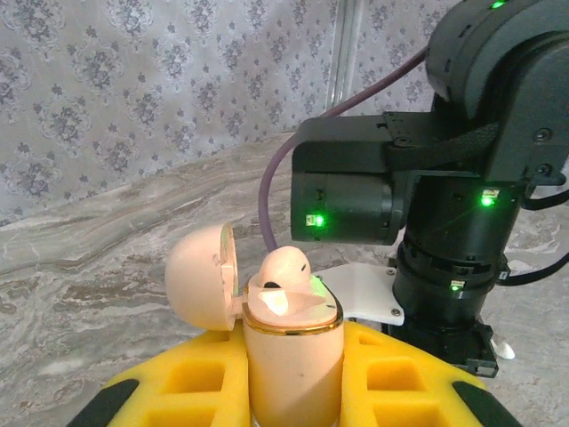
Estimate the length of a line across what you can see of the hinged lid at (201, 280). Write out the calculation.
Physical span: about 2.0 cm
Edges: (201, 229), (201, 327)
Span in pixels = 327 - 229 = 98 px
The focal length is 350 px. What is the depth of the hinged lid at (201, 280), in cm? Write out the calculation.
Depth = focal length * physical span / span in pixels = 350 * 2.0 / 98 = 7.1 cm
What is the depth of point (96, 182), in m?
0.53
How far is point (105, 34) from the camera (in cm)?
45.7
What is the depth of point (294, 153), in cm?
17.2
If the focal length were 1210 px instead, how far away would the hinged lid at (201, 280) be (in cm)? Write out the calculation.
Depth = focal length * physical span / span in pixels = 1210 * 2.0 / 98 = 24.7 cm
